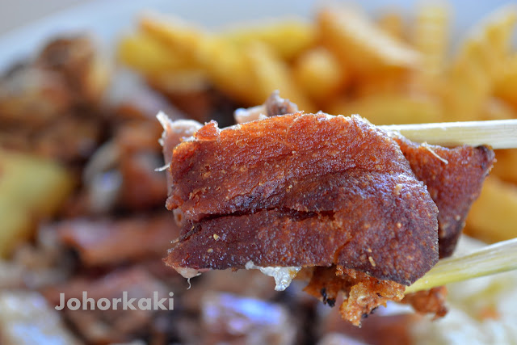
**How far away from the viewer does the french fry at <206, 56> sit?**
23.5 cm

**At what distance from the camera does the golden fried potato at <391, 108> appear?**
22.3 cm

**Which is closer to where the photo was taken from, point <222, 14> or point <474, 90>?**
Point <474, 90>

**Estimate how far from the lens point <371, 58> is.**
22.6 cm

**What distance is point <450, 99> from the camera at?**
22.1 cm

